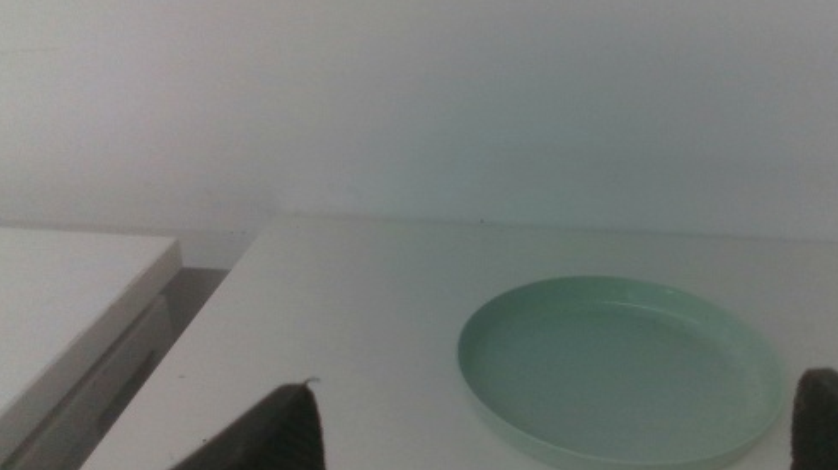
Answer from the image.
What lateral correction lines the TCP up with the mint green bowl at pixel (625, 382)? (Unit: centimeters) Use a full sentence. The side-to-side move that centers the gripper on the mint green bowl at pixel (625, 382) is 5.2 cm right.
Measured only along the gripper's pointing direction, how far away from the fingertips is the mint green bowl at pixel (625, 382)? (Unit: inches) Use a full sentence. Along the tool axis, the mint green bowl at pixel (625, 382) sits beyond the tool tip by 11.8 in.
